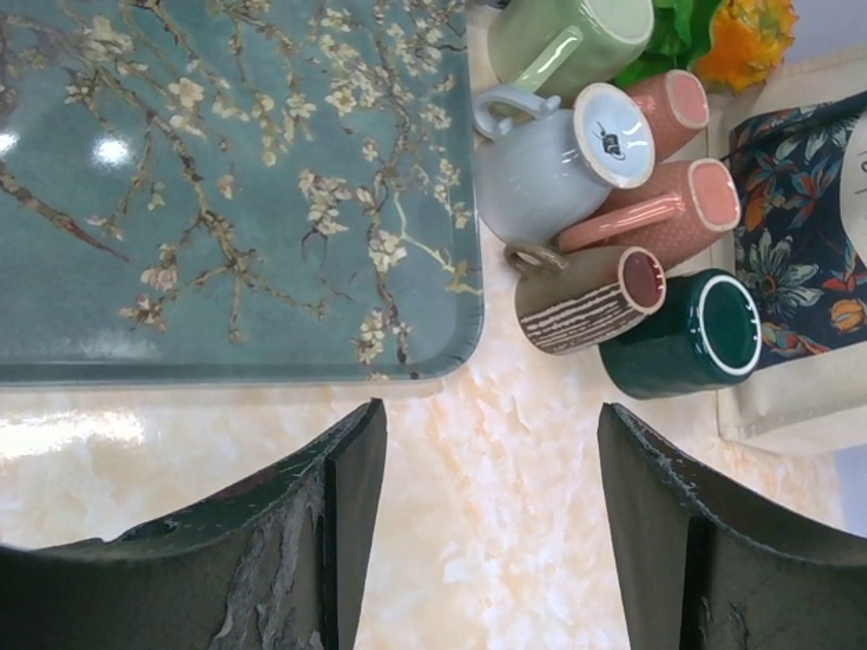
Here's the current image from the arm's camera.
Is the mug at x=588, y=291 wider than a width of 10 centimeters? (yes/no)
no

To get the mug to the horizontal middle of the wrist-camera image, which way does it need to be moved sideways?
left

